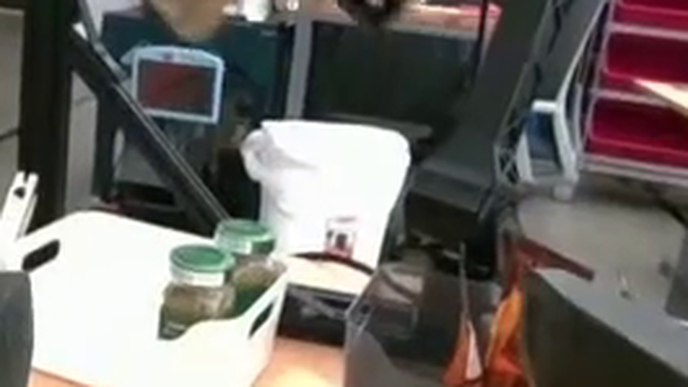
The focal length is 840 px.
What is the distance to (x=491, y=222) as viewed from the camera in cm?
69.2

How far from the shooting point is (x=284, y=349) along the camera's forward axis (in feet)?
2.283

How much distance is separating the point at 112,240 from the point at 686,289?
223.7 cm

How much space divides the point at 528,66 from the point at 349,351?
272 millimetres

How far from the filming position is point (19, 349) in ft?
0.316

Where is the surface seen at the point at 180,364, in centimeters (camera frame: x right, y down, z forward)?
(-11.2, 11.6, 56.7)

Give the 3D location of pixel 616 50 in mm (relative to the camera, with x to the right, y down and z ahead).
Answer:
(1195, -646, 4014)

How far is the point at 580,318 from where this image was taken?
0.099m

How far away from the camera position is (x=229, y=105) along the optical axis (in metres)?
2.828

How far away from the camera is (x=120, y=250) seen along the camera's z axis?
2.184ft

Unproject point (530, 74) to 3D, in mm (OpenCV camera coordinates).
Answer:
(145, -96, 705)

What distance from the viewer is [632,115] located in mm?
4337

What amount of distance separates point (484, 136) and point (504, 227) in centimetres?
7.4

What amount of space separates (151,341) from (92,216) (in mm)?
157

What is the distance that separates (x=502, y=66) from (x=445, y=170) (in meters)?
0.093

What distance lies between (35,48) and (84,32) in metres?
0.042

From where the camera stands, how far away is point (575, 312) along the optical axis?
100mm

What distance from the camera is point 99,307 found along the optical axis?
63.0 centimetres
